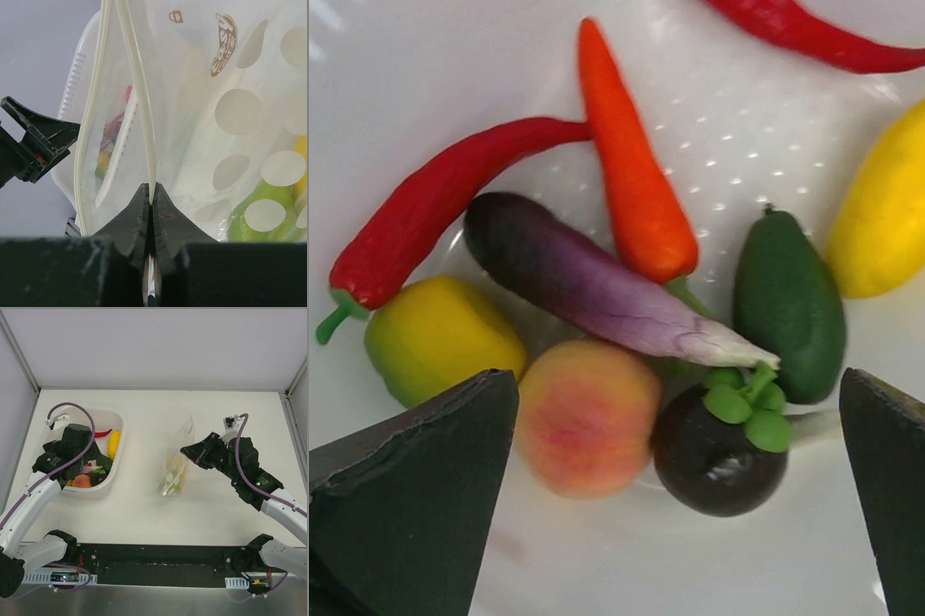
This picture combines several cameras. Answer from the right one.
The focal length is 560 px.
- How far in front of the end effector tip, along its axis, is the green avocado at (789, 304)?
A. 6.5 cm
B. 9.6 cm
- B
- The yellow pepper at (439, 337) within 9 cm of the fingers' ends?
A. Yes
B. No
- B
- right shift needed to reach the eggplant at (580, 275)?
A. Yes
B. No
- B
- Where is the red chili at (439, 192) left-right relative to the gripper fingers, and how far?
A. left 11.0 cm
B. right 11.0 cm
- A
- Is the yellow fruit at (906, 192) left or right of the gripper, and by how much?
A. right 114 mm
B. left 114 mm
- A
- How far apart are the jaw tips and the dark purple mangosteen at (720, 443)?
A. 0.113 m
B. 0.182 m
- A
